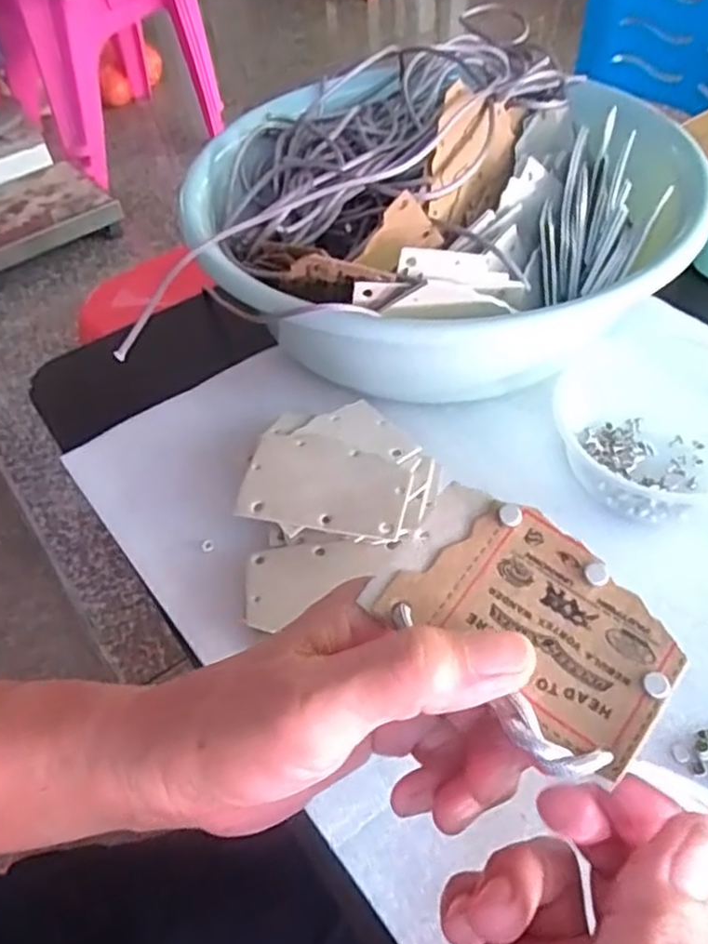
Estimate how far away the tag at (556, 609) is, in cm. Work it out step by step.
Edge pixels: (374, 578), (625, 771)
Physical span ≈ 9.1 cm
Apparent span = √((625 − 374)² + (771 − 578)²) = 317 px
Focal length ≈ 710 px
Distance from the camera = focal length × physical span / apparent span = 710 × 9.1 / 317 = 20.4 cm
